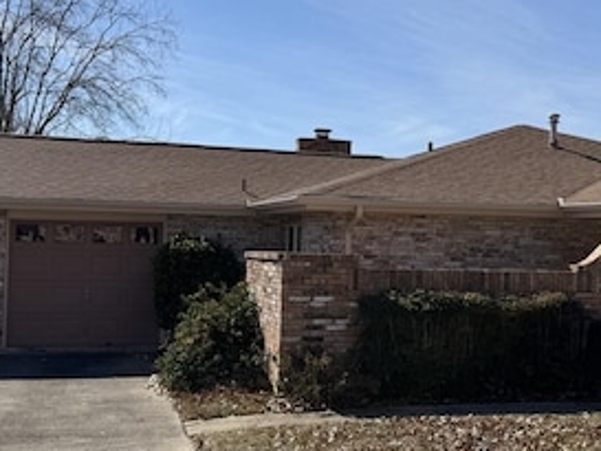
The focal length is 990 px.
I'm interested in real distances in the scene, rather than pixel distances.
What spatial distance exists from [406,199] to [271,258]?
2.55 m

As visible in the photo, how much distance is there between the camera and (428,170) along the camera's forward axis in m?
15.8

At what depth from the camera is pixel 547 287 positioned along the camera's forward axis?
490 inches

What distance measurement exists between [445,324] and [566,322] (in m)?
1.68

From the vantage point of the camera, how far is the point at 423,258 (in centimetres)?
1464

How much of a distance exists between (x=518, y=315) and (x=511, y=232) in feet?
10.4

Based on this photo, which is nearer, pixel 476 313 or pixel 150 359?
pixel 476 313

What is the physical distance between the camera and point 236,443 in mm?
9535

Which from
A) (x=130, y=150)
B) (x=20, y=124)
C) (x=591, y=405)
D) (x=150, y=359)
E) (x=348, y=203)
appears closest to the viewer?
(x=591, y=405)

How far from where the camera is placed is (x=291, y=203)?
1489 centimetres

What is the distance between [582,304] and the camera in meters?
12.4

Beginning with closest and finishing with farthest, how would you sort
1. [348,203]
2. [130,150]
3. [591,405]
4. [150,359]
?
[591,405]
[348,203]
[150,359]
[130,150]

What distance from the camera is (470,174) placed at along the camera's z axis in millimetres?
15717

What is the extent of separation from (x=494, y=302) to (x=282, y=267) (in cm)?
262

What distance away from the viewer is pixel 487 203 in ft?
47.4

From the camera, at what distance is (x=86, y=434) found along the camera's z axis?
10394 mm

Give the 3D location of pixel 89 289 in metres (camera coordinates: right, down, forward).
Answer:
(-3.60, 1.11, 17.67)

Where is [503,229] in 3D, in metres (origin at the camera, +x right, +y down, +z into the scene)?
(3.10, 0.07, 14.92)

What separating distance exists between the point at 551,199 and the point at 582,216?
0.74m

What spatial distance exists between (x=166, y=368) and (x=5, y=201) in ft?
16.2

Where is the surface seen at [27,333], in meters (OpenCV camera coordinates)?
(-4.61, 1.85, 17.57)

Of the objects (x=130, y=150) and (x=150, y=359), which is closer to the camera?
(x=150, y=359)
